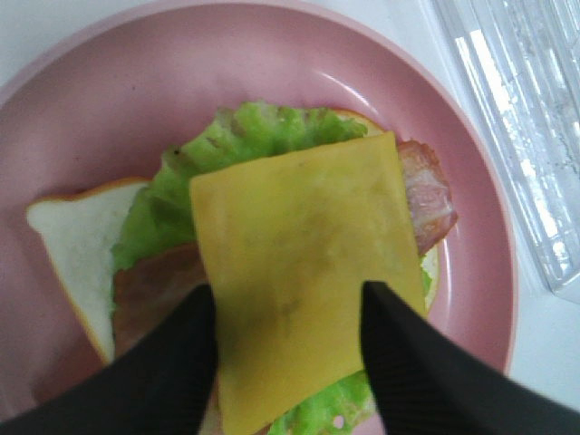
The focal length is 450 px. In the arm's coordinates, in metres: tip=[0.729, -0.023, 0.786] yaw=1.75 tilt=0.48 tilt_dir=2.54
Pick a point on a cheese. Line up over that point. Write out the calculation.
Cheese: at (299, 271)
Where the gripper would land: (280, 309)
Offset right in the picture ≈ 0.007 m
Offset up in the picture ≈ 0.010 m
Picture right, in the arm's axes = (cos(yaw), sin(yaw)) = (cos(1.75), sin(1.75)) = (-0.178, 0.984)
Picture up, in the arm's axes = (-sin(yaw), cos(yaw)) = (-0.984, -0.178)
Move = offset right × picture right + offset up × picture up = 0.007 × (-0.178, 0.984) + 0.010 × (-0.984, -0.178) = (-0.011, 0.005) m
Goal = tip + move = (0.729, -0.023) + (-0.011, 0.005) = (0.718, -0.018) m
Length of the move = √((-0.011)² + 0.005²) = 0.012 m
Already lined up (within 0.02 m)? 0.012 < 0.02, so yes
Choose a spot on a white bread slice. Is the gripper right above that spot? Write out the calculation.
White bread slice: at (72, 227)
Where the gripper would land: (280, 309)
Offset right in the picture ≈ -0.054 m
Offset up in the picture ≈ 0.022 m
Picture right, in the arm's axes = (cos(yaw), sin(yaw)) = (cos(1.75), sin(1.75)) = (-0.178, 0.984)
Picture up, in the arm's axes = (-sin(yaw), cos(yaw)) = (-0.984, -0.178)
Move = offset right × picture right + offset up × picture up = -0.054 × (-0.178, 0.984) + 0.022 × (-0.984, -0.178) = (-0.012, -0.057) m
Goal = tip + move = (0.729, -0.023) + (-0.012, -0.057) = (0.717, -0.080) m
Length of the move = √((-0.012)² + (-0.057)²) = 0.058 m
Lined up (within 0.02 m)? 0.058 ≥ 0.02, so no
